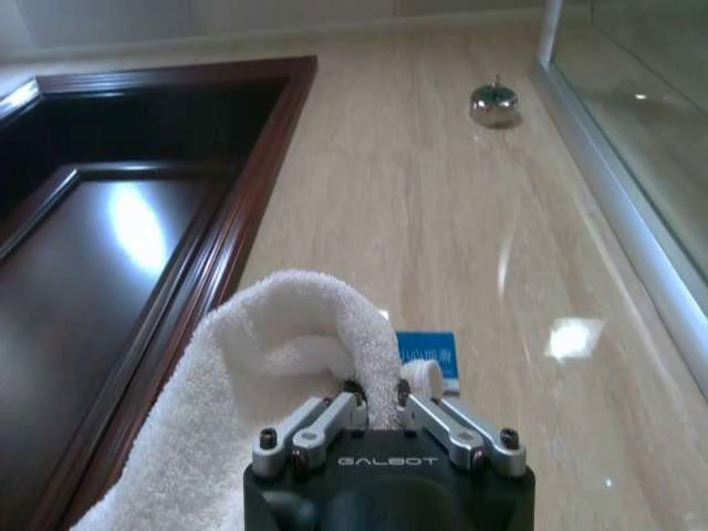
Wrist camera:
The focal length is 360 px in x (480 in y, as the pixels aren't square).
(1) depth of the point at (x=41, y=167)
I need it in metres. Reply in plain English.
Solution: The depth of the point at (x=41, y=167) is 0.976 metres.
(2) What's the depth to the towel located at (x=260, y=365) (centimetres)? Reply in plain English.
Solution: From the lens, the towel located at (x=260, y=365) is about 21.0 centimetres away.
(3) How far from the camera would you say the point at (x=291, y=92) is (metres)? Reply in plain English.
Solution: In camera coordinates, the point at (x=291, y=92) has a depth of 0.857 metres.
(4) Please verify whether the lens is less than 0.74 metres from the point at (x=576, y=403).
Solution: Yes.
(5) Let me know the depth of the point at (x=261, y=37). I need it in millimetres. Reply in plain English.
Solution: The distance between the lens and the point at (x=261, y=37) is 1172 millimetres.
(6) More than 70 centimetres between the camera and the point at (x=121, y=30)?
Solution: Yes.
